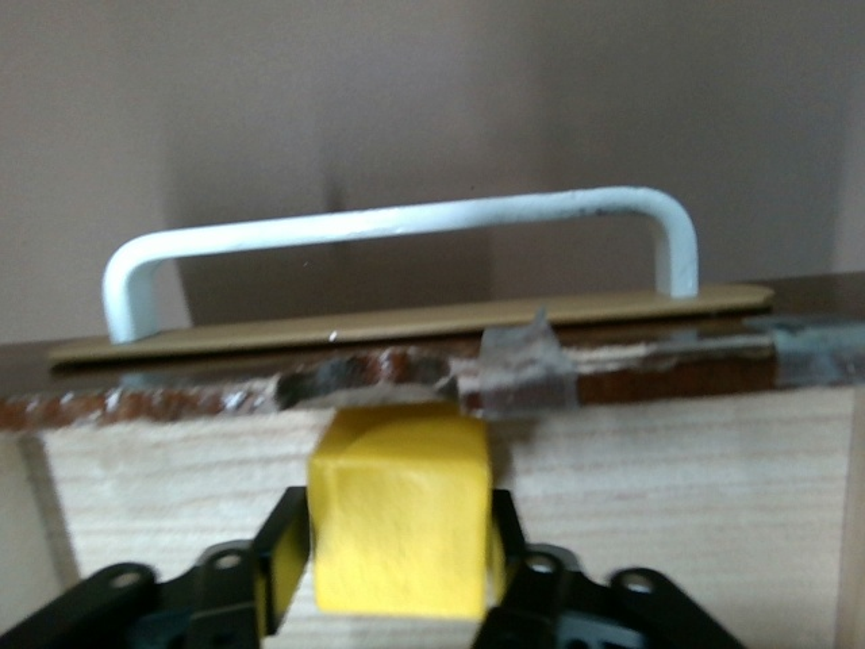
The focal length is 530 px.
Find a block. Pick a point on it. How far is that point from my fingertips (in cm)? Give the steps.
Where the fingertips would meet: pixel (401, 517), depth ≈ 16.4 cm
Block: pixel (399, 514), depth ≈ 13.9 cm
Forward = object depth - fingertip depth = 13.9 - 16.4 = -2.5 cm
Right of the fingertips ≈ 0.1 cm
Down from the fingertips ≈ -1.0 cm
Total distance = √(forward² + right² + down²) = √((-2.5)² + 0.1² + (-1.0)²) = 2.7 cm
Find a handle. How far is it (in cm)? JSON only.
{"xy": [404, 218], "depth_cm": 14.0}
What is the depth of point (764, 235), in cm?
27.6
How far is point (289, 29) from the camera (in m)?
0.261
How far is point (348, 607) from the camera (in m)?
0.145
